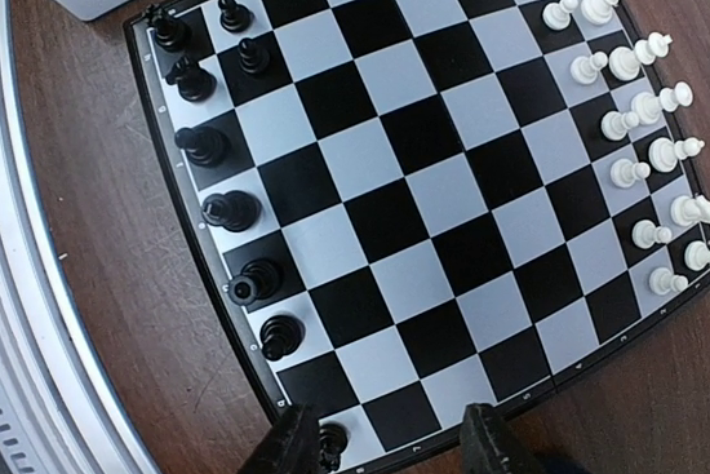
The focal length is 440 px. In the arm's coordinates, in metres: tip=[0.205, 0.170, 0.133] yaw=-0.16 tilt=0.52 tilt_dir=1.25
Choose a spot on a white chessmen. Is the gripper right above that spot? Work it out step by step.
White chessmen: pixel (665, 151)
Going straight down, the gripper lands at: (368, 332)
Offset right in the picture: about 0.166 m
Offset up in the picture: about 0.086 m
Picture right, in the arm's axes = (cos(yaw), sin(yaw)) = (cos(-0.16), sin(-0.16)) = (0.987, -0.159)
Picture up, in the arm's axes = (-sin(yaw), cos(yaw)) = (0.159, 0.987)
Move = offset right * picture right + offset up * picture up = 0.166 * (0.987, -0.159) + 0.086 * (0.159, 0.987) = (0.178, 0.058) m
Target = tip + move = (0.205, 0.170) + (0.178, 0.058) = (0.383, 0.228) m
Distance to move = sqrt(0.178^2 + 0.058^2) = 0.187 m
Lined up (within 0.02 m)? 0.187 >= 0.02, so no
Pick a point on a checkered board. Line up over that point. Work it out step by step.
Checkered board: pixel (421, 151)
Going straight down, the gripper lands at: (368, 332)
Offset right in the picture: about 0.026 m
Offset up in the picture: about 0.085 m
Picture right, in the arm's axes = (cos(yaw), sin(yaw)) = (cos(-0.16), sin(-0.16)) = (0.987, -0.159)
Picture up, in the arm's axes = (-sin(yaw), cos(yaw)) = (0.159, 0.987)
Move = offset right * picture right + offset up * picture up = 0.026 * (0.987, -0.159) + 0.085 * (0.159, 0.987) = (0.039, 0.080) m
Target = tip + move = (0.205, 0.170) + (0.039, 0.080) = (0.244, 0.250) m
Distance to move = sqrt(0.039^2 + 0.080^2) = 0.089 m
Already lined up (within 0.02 m)? 0.089 >= 0.02, so no
